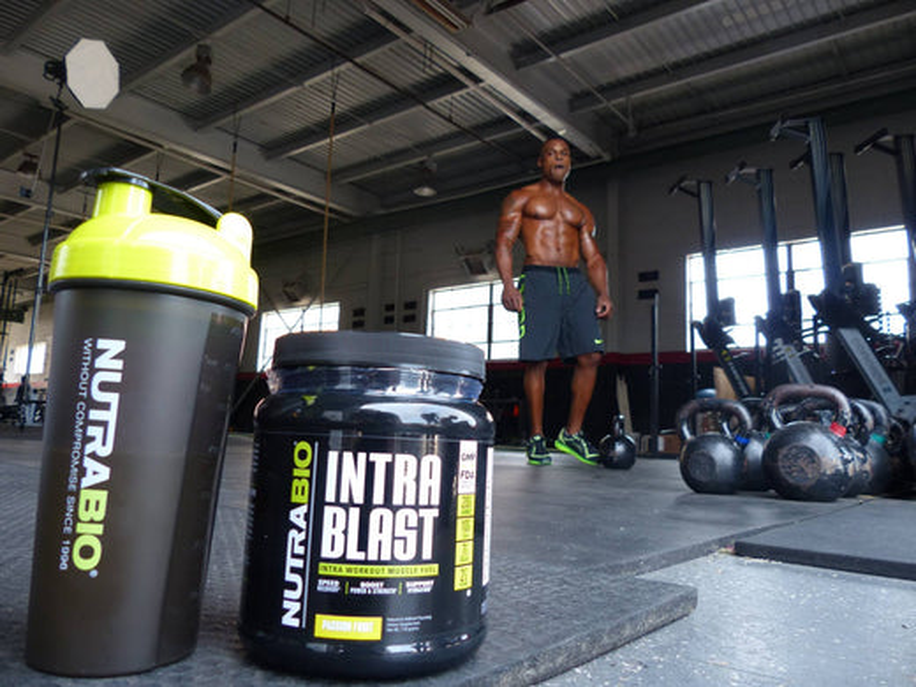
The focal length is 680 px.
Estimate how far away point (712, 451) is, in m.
2.156
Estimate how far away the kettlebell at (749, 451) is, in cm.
225.0
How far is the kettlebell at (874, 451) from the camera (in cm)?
244.7
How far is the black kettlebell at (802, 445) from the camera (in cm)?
197.9
